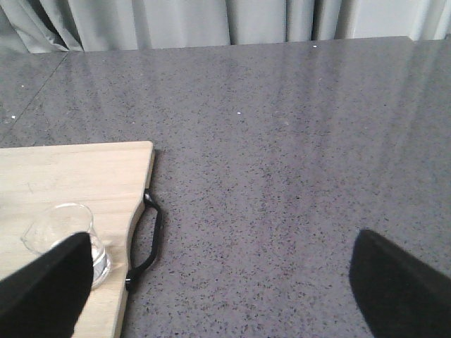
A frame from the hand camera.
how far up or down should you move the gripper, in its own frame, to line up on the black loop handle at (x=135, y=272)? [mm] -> down: 123 mm
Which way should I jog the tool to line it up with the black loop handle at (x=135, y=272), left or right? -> left
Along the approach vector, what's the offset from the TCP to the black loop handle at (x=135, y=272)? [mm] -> 148 mm
